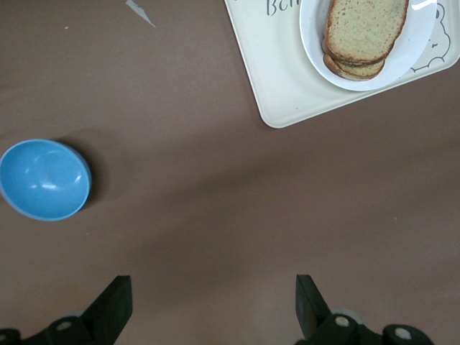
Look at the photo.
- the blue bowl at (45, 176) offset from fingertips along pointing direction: 31.3 centimeters
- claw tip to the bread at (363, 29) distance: 42.7 centimeters
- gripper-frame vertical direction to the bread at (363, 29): up
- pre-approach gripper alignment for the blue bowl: left: 31.0 centimeters and up: 3.3 centimeters
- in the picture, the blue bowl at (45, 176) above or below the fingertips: above
